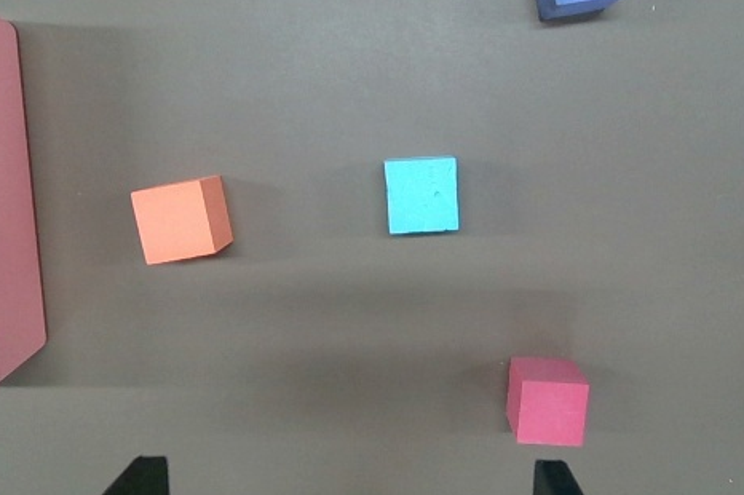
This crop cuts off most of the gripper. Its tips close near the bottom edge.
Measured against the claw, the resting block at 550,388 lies right.
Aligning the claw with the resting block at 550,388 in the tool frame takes 14.4 cm right and 9.7 cm down.
